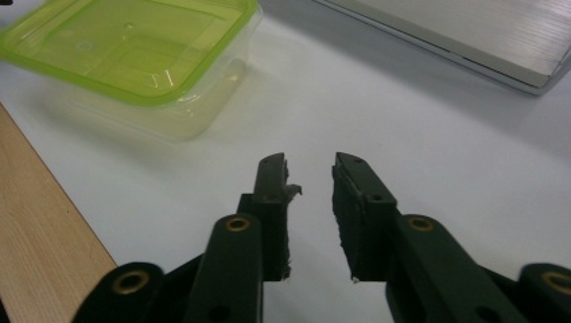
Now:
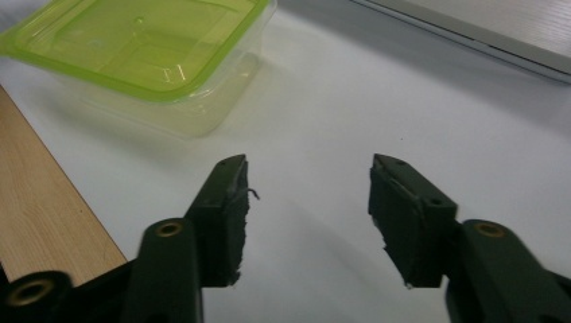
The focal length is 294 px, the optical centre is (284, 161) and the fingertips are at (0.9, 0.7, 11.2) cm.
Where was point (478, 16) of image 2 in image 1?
[454, 30]
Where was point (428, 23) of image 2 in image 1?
[410, 35]
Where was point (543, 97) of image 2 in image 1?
[510, 107]
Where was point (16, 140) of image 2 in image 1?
[3, 141]
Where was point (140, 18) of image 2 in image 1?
[130, 24]
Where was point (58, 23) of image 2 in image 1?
[49, 25]
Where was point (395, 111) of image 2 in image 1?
[374, 117]
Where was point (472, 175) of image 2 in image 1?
[441, 180]
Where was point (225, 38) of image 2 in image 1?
[214, 45]
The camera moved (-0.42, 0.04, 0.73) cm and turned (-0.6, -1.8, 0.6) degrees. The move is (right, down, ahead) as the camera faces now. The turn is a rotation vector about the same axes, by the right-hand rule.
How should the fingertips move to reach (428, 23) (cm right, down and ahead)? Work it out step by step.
In image 1: (410, 35)
Lens distortion: small
With the camera's turn undone = (410, 35) rotated by (0.6, 1.8, -0.6) degrees = (420, 28)
Parallax in x = 420 - 428 = -8 px, too small to triangulate
Estimated depth ≈ 21.2 cm
Right of the camera = (x - centre x) · depth / focal length = (428 - 284) · 21.2 / 294 = 10.4 cm
Down from the camera = (y - centre y) · depth / focal length = (23 - 161) · 21.2 / 294 = -10.0 cm
Offset = (right, down, depth) - fingertips = (10.4, -10.0, 21.2) - (0.9, 0.7, 11.2) = (9.5, -10.7, 10.0) cm
Between the fingers? no
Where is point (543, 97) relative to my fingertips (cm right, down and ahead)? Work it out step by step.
In image 1: (510, 107)
Lens distortion: small
With the camera's turn undone = (510, 107) rotated by (0.6, 1.8, -0.6) degrees = (525, 100)
Parallax in x = 525 - 543 = -18 px
Pixels from centre = 525 - 284 = 241 px
Depth = (focal length · move right - pixels from centre · move ahead) / parallax = (294 · (-0.42) - 241 · 0.73) / (-18) = (-123.48 - 175.93) / (-18) = -299.41 / (-18) = 16.6 cm
Right of the camera ≈ 14.8 cm
Down from the camera ≈ -3.6 cm
Offset = (right, down, depth) - fingertips = (14.8, -3.6, 16.6) - (0.9, 0.7, 11.2) = (13.9, -4.3, 5.4) cm
Between the fingers? no
